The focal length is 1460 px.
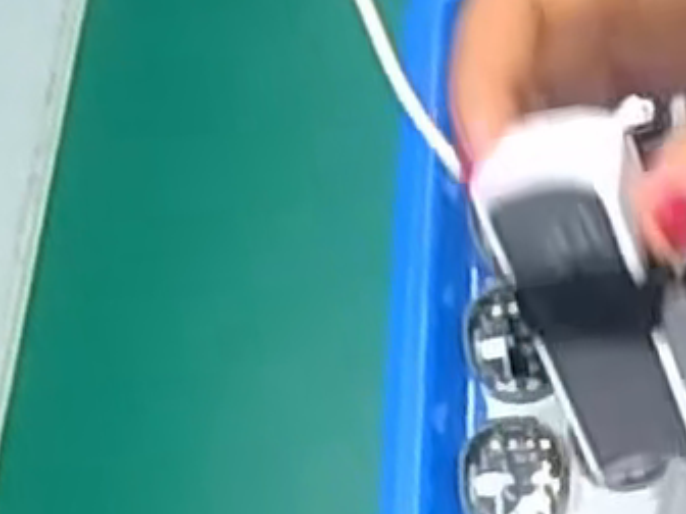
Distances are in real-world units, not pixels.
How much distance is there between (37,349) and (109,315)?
20 millimetres

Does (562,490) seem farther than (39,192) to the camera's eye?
No

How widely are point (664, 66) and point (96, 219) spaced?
16.2 cm

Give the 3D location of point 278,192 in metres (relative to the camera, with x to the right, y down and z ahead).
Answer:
(-0.017, -0.017, 0.408)

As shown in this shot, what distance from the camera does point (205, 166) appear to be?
41.0cm

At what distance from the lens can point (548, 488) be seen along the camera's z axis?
0.35 meters

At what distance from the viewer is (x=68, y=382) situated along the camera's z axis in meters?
0.39

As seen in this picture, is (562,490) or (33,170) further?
(33,170)

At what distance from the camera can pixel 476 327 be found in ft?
1.18

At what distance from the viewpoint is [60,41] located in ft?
1.39

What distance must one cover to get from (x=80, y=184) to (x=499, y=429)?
0.13 metres

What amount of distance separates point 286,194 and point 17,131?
73mm

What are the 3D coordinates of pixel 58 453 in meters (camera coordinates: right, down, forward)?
(-0.071, 0.050, 0.385)

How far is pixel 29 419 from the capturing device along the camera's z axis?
38.7 centimetres

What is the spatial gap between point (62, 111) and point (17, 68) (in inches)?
0.79

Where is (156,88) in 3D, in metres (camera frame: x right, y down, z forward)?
(-0.050, -0.045, 0.418)

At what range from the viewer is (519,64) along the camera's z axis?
27.7 centimetres

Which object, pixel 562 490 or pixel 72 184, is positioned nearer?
pixel 562 490

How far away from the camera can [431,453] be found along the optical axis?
0.36 metres

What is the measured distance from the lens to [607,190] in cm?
25.9

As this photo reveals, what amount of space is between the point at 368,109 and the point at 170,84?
0.05 m
